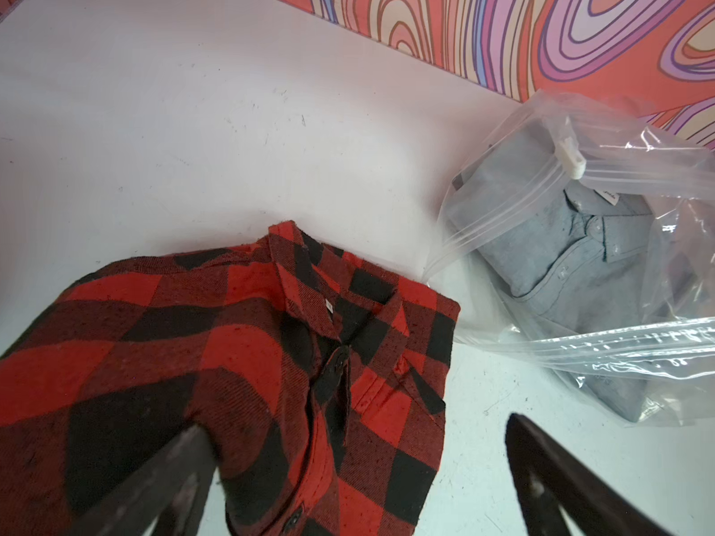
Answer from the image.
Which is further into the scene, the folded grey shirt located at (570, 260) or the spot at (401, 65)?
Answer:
The spot at (401, 65)
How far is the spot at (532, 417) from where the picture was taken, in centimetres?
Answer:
31.6 cm
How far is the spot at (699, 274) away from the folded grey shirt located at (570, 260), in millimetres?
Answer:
165 mm
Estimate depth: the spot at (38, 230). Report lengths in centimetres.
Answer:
24.5 cm
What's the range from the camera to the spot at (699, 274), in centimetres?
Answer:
33.9 cm
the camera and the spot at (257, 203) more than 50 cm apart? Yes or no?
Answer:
No
